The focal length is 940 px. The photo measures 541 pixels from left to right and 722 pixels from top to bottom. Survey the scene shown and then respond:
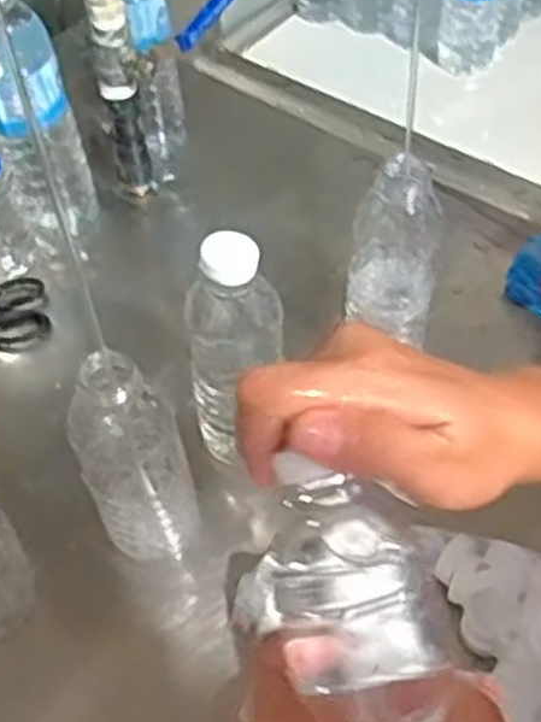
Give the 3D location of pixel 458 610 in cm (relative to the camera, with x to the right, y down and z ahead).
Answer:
(11.3, 14.9, 55.6)

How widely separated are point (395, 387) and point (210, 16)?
483 millimetres

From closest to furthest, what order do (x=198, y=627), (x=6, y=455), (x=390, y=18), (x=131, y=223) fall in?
(x=198, y=627)
(x=6, y=455)
(x=131, y=223)
(x=390, y=18)

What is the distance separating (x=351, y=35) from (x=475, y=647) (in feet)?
2.245

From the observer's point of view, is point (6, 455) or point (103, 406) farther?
point (6, 455)

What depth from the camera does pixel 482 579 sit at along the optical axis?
0.547 metres

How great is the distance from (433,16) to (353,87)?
0.415 ft

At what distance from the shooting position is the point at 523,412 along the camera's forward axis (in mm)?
343

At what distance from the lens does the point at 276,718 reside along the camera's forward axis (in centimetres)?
29.4

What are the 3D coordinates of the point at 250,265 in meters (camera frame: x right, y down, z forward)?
(-0.011, -0.051, 0.510)

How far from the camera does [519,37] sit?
3.261ft

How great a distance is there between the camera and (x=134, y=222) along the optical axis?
2.626 feet

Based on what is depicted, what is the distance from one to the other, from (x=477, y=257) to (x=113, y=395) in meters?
0.366

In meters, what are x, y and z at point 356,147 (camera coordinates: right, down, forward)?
(0.077, -0.190, 0.837)

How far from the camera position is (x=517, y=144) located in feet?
3.135

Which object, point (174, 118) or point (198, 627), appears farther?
point (174, 118)

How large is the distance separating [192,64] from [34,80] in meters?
0.251

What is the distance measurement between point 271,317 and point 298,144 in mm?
362

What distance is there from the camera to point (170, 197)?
0.841 metres

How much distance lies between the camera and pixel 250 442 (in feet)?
1.030

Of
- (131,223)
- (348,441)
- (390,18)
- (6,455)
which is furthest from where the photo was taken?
(390,18)

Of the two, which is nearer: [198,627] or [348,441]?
[348,441]

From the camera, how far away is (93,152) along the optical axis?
32.14 inches
